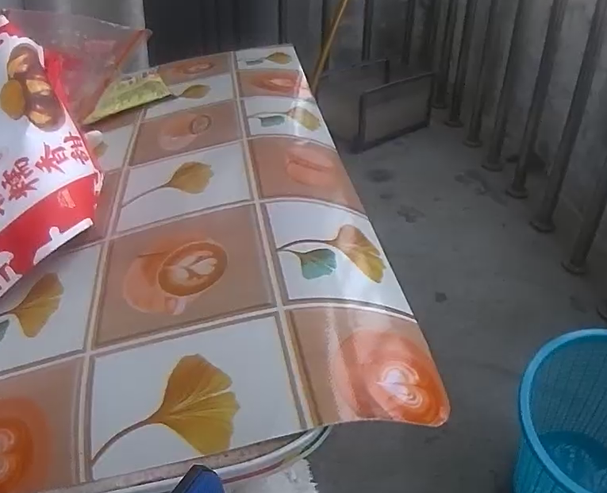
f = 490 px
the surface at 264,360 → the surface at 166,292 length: 64 millimeters
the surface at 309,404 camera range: 170 millimeters
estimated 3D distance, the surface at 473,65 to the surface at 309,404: 1479 millimeters
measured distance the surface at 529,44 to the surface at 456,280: 672 millimeters
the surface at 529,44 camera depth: 1102 millimeters
